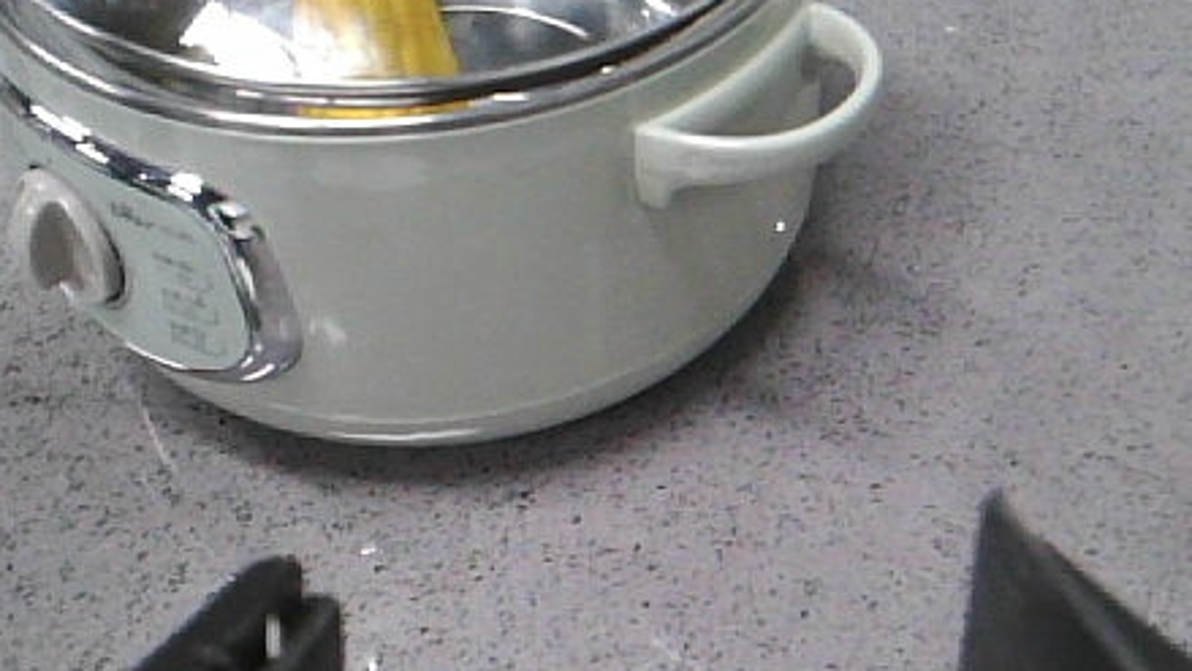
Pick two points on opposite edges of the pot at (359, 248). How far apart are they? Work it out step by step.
Real span ~ 21.4 cm
Edges: (9, 134), (818, 1)
Span in pixels = sqrt((818 - 9)**2 + (134 - 1)**2) = 820 px
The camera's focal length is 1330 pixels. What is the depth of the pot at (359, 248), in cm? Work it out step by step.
Depth = focal length * real span / span in pixels = 1330 * 21.4 / 820 = 34.7 cm
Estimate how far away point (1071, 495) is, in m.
0.390
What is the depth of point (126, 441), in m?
0.413
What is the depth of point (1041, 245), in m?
0.465
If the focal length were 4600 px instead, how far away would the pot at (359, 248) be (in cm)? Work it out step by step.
Depth = focal length * real span / span in pixels = 4600 * 21.4 / 820 = 120.0 cm
